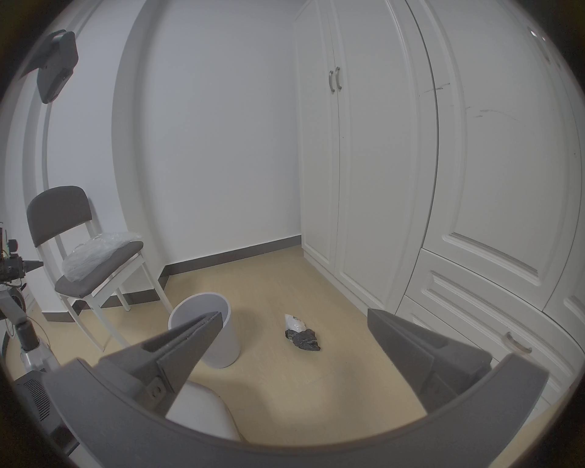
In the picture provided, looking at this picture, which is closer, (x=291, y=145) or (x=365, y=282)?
(x=365, y=282)

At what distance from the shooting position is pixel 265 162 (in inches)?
41.81

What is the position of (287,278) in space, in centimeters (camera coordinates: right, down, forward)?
(-3.6, 28.2, 100.8)

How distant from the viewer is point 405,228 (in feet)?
1.406

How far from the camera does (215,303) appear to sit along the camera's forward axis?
552 mm

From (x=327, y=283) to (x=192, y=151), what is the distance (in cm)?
120.4

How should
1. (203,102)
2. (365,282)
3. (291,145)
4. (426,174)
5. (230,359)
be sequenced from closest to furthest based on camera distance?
(426,174), (230,359), (365,282), (203,102), (291,145)

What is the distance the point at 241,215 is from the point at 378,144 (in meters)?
0.965

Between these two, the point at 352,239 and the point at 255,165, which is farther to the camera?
the point at 255,165

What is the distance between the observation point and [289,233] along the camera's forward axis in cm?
135.0

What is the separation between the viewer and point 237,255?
1.214 m

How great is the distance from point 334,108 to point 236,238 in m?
1.037

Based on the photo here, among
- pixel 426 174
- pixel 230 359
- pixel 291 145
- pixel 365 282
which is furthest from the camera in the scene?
pixel 291 145

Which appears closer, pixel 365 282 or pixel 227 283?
pixel 365 282

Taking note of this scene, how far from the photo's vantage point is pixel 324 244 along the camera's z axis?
89.9 cm

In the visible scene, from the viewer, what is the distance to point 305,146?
33.12 inches

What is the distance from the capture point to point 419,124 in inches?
11.73

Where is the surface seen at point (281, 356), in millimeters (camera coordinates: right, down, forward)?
(-47, 484, 535)

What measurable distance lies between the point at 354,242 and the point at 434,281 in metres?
0.356

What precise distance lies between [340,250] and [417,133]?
58.7cm

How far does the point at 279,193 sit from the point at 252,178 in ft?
0.761

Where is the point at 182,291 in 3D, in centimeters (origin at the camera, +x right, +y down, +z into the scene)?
(-72.0, 37.0, 86.9)

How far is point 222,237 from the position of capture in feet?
3.672
